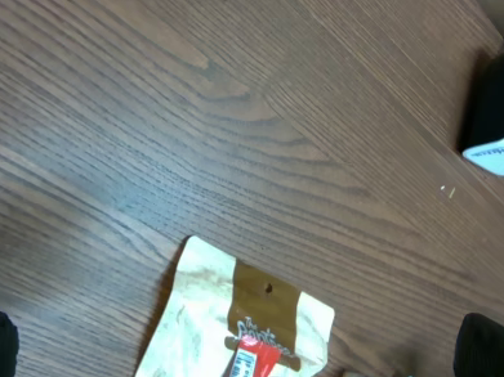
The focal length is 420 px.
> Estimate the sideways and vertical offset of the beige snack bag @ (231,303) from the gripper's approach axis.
0.1cm to the right / 12.3cm down.
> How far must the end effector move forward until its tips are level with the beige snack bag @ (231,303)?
Roughly 15.1cm.
